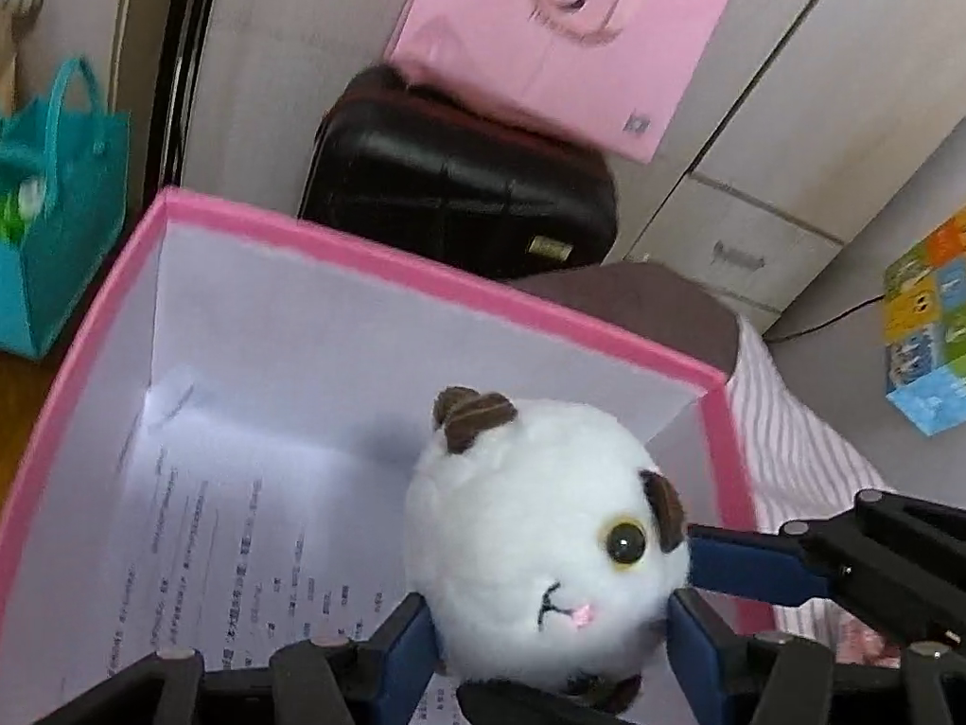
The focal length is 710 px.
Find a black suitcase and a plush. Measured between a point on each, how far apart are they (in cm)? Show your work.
Black suitcase: at (447, 172), depth ~ 69.9 cm
Plush: at (541, 551), depth ~ 13.5 cm
Difference across the image ~ 32.2 cm
Depth difference = 69.9 - 13.5 = 56.4 cm
Total distance = sqrt(difference across the image**2 + depth difference**2) = sqrt(32.2**2 + 56.4**2) = 64.9 cm
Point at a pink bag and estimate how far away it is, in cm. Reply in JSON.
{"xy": [560, 21], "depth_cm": 65.0}
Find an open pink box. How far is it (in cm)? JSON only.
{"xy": [59, 466], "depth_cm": 14.1}
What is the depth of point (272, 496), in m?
0.26
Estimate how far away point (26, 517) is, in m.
0.12
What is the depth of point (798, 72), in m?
0.83
